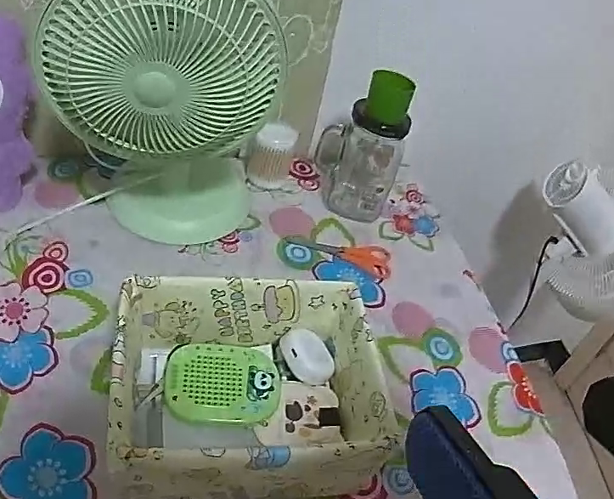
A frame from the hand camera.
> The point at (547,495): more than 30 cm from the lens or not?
Yep
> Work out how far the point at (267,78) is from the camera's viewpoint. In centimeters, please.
43
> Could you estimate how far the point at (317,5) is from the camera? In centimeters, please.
61
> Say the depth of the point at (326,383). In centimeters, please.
45
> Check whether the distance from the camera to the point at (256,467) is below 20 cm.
Nope
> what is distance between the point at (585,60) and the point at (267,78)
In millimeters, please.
673
